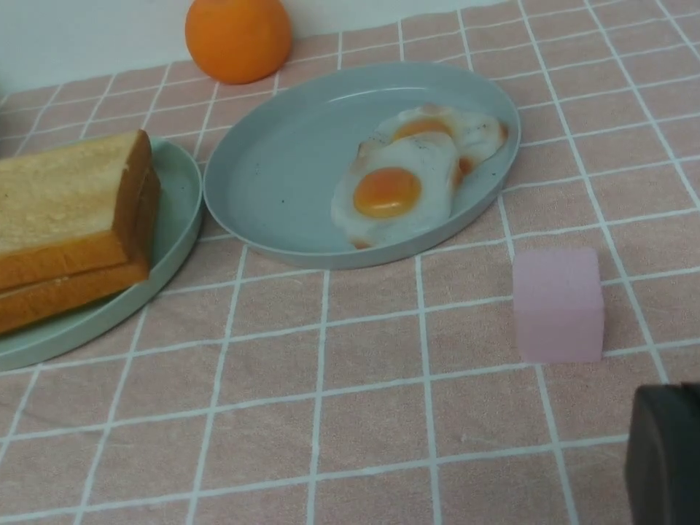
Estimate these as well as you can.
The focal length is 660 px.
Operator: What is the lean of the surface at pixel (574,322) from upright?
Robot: about 4°
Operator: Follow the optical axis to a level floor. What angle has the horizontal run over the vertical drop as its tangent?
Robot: about 48°
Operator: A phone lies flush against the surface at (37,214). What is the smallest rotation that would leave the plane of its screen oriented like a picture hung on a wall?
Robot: about 84°
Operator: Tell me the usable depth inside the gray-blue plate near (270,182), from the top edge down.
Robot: about 0.6 inches
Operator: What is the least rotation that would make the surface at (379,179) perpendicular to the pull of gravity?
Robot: about 7°
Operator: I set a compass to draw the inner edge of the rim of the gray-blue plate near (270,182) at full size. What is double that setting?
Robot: about 6.8 inches
